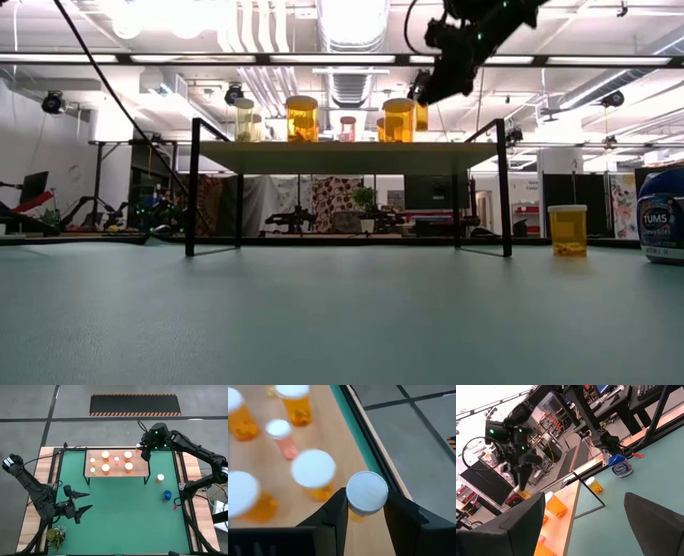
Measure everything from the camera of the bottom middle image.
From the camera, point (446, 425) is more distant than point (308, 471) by 141.1 cm.
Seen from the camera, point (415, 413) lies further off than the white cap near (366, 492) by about 155.6 cm.
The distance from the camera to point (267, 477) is 23.0 cm.
